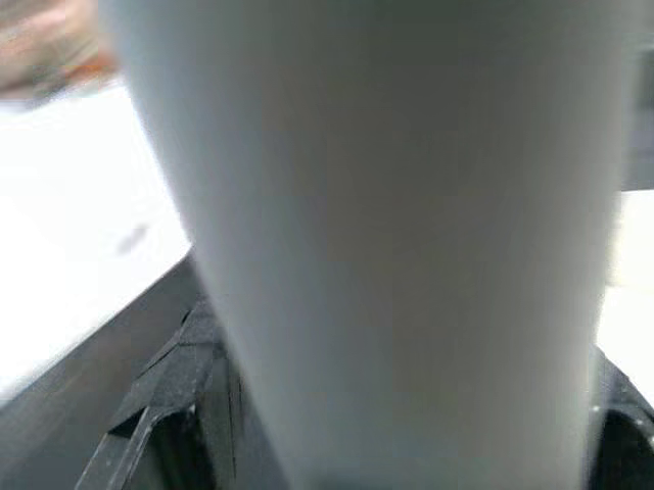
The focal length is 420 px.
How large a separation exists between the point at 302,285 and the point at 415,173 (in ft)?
0.056

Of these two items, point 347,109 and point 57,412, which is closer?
point 347,109

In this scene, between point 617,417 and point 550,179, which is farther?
point 617,417

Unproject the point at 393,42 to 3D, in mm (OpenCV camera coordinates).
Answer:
(5, -16, 33)

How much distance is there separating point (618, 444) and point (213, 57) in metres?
0.075

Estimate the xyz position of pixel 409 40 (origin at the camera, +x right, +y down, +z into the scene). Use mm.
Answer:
(7, -16, 33)

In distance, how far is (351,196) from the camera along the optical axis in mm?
39

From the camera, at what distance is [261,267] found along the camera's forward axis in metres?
0.046

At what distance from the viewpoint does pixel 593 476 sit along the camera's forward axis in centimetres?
6.5

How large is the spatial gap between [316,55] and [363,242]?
1.8cm

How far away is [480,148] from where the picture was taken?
0.036 metres

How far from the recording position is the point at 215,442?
0.214 feet

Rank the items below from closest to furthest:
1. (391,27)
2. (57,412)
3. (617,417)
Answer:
(391,27), (617,417), (57,412)

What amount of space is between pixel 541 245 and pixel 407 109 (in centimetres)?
2.0

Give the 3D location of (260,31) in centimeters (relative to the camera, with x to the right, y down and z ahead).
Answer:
(-0.6, -1.7, 3.4)

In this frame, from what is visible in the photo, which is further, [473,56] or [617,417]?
[617,417]

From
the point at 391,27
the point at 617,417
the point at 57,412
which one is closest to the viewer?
the point at 391,27

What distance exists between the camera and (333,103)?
3.5 cm

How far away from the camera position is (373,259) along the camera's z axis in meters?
0.041

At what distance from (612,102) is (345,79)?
26 mm

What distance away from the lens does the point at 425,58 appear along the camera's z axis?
0.033 m

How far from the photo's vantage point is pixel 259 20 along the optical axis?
0.034 meters
